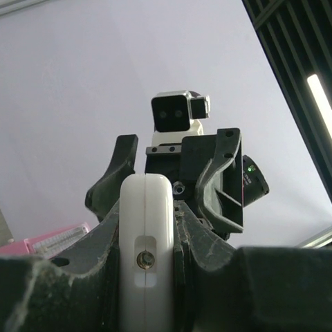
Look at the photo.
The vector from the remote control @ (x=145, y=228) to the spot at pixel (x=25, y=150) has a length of 84 centimetres.
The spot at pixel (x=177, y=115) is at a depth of 34 centimetres.
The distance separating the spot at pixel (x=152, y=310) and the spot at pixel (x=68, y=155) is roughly 82 centimetres.
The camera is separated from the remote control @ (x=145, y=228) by 9 centimetres.
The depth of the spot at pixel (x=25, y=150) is 83 centimetres.
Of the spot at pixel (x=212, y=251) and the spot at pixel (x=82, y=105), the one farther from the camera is the spot at pixel (x=82, y=105).
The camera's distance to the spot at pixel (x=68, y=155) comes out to 85 centimetres.
